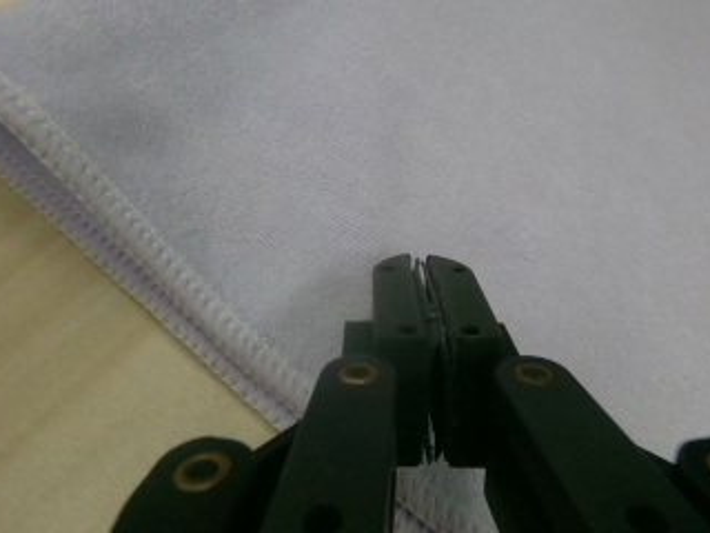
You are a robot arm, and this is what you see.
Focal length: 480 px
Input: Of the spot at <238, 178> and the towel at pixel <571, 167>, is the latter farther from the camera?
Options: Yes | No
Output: Yes
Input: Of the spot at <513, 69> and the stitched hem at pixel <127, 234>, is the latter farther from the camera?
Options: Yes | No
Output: No
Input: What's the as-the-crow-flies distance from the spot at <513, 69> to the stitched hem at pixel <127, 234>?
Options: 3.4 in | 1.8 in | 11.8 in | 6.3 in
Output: 6.3 in
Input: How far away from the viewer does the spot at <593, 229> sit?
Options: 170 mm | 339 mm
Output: 170 mm
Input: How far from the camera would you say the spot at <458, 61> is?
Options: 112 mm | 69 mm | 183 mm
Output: 183 mm
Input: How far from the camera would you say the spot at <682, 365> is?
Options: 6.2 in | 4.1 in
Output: 6.2 in
